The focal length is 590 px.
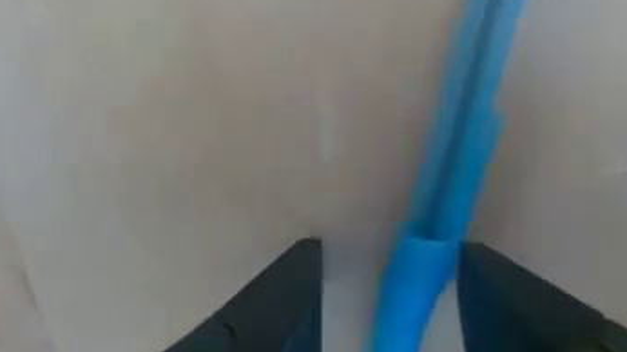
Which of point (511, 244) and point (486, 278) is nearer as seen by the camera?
point (486, 278)

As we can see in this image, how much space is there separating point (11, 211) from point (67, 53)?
0.033 m

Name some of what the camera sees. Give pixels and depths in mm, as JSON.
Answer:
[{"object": "blue pen", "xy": [457, 155], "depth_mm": 102}]

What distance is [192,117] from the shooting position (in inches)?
4.17

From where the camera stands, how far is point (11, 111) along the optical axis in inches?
4.30

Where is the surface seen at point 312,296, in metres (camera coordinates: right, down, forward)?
(0.000, 0.017, 0.083)

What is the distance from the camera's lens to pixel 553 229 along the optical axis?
0.105 metres

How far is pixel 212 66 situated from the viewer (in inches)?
4.05

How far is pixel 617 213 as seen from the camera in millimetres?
103

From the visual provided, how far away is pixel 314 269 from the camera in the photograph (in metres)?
0.090

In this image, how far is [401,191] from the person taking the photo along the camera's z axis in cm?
10.6

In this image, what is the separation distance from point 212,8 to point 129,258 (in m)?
0.050

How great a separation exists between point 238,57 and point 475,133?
4.3 cm

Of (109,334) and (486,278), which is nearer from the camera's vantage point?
(486,278)

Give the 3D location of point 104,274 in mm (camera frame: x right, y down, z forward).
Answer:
(-41, 19, 117)

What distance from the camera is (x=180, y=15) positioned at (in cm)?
10.1

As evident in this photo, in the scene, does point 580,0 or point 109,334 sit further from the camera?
point 109,334
